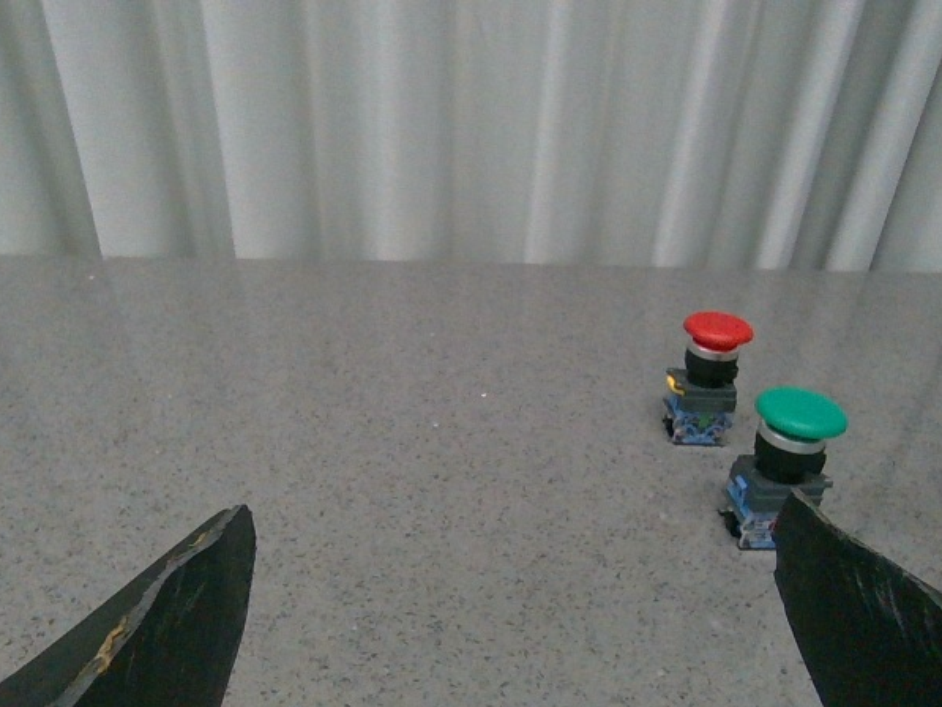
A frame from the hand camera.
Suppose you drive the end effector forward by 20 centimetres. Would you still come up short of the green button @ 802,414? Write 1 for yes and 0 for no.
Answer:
0
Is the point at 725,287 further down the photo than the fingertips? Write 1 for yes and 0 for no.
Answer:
0
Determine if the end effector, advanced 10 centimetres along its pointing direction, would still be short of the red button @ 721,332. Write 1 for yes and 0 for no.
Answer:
1
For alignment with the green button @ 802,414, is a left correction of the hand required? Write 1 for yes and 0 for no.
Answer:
0
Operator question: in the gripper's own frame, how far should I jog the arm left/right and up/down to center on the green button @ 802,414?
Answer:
15.2 centimetres to the right and 8.2 centimetres down
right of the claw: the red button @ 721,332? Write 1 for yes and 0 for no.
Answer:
1
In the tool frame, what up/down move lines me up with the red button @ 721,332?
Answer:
7.9 centimetres down
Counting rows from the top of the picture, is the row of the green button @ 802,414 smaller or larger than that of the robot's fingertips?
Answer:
smaller
